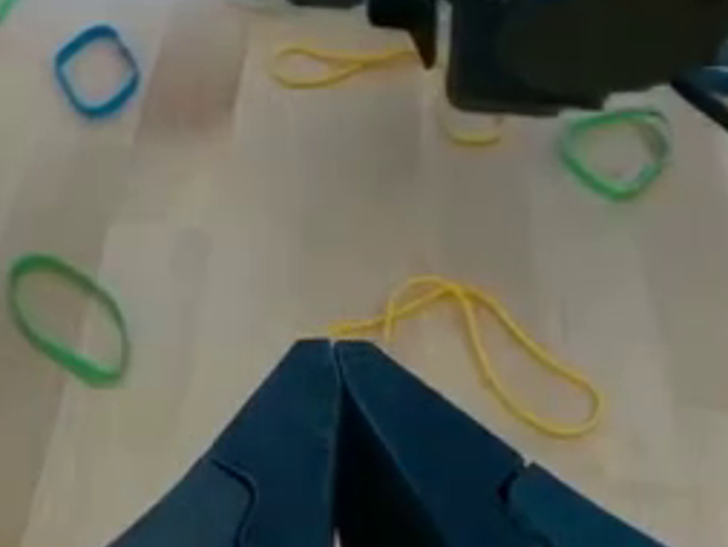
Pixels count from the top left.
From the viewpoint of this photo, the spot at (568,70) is 27.9 centimeters away.
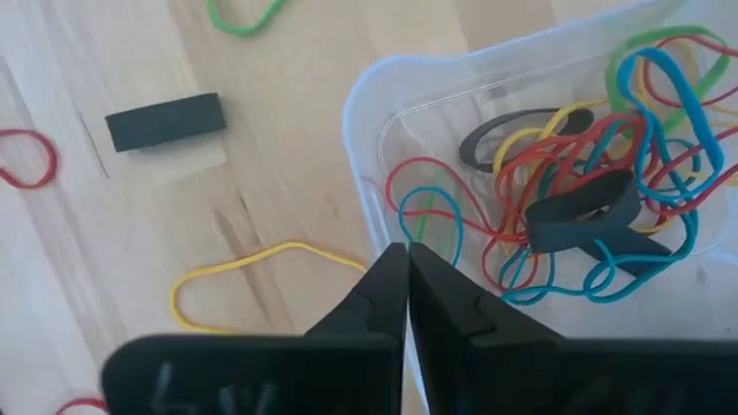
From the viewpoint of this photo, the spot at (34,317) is 21.6 centimeters away.
